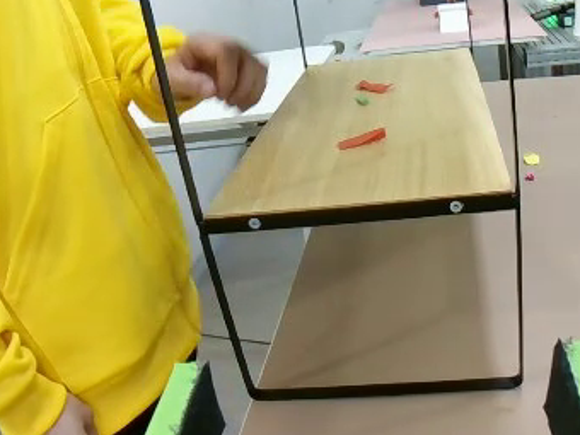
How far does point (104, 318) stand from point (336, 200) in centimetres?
29.4

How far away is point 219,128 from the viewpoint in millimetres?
1222

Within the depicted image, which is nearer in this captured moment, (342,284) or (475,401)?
(475,401)

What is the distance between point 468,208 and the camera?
0.363 metres

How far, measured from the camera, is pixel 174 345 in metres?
0.674

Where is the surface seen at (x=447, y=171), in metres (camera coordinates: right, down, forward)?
(0.103, -0.030, 0.393)

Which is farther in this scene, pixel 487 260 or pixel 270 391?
pixel 487 260

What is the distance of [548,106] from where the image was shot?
0.912 meters

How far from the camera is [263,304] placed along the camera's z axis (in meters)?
1.992

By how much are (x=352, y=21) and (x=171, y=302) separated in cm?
305.4

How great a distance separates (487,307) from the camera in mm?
506

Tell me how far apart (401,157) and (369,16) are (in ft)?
10.444

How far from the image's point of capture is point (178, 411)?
0.123 meters

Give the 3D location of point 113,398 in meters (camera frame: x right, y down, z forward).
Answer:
(-0.181, 0.182, 0.590)

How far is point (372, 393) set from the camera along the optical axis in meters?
0.444

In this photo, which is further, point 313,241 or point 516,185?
point 313,241

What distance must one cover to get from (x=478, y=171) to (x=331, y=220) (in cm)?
10.1
